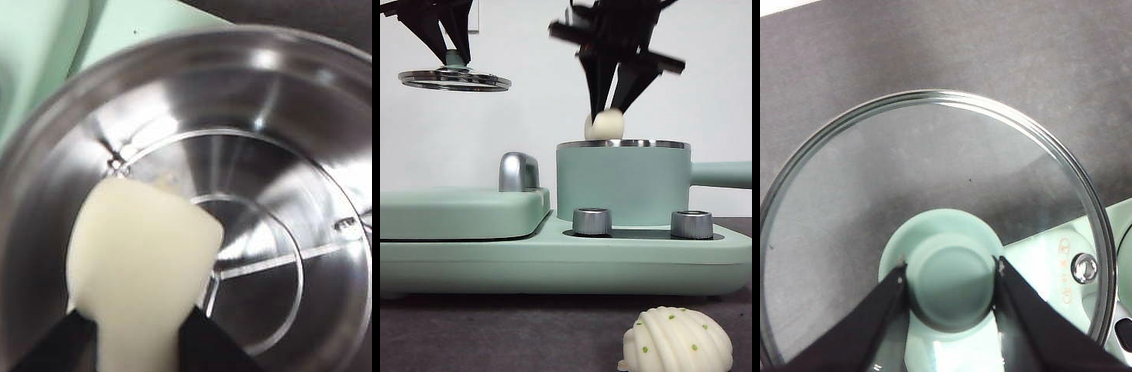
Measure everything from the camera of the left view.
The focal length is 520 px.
Comparing how far pixel (258, 125) and the bun at (142, 291) are from the camera, the nearer is the bun at (142, 291).
From the lens, pixel (31, 228) is about 15.2 centimetres away.
The distance between the lens and pixel (361, 335) is 18.5 centimetres.
From the viewpoint of this photo, pixel (23, 320) is 15.8 centimetres away.
The distance from the camera to pixel (108, 244) is 10.1 centimetres.
The real-world distance between the bun at (142, 291) and pixel (361, 335) is approximately 11.2 centimetres.
From where the picture was taken, pixel (351, 363) is about 18.5 centimetres away.
The distance between the lens and pixel (352, 153) is 16.4 centimetres.
